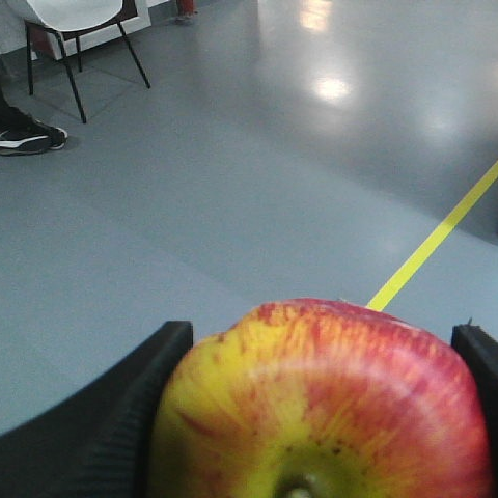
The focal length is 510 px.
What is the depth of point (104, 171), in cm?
225.6
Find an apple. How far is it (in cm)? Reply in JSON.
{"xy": [320, 398], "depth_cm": 9.2}
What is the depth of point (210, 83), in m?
2.901
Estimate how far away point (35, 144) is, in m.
2.282
